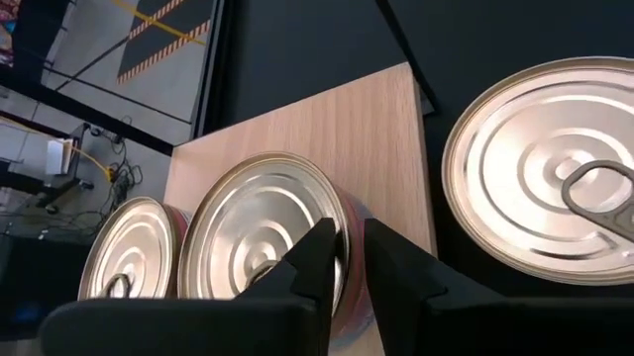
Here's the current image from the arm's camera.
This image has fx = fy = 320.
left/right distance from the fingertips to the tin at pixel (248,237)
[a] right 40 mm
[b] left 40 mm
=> b
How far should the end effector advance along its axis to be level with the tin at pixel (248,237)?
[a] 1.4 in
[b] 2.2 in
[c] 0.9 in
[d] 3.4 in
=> c
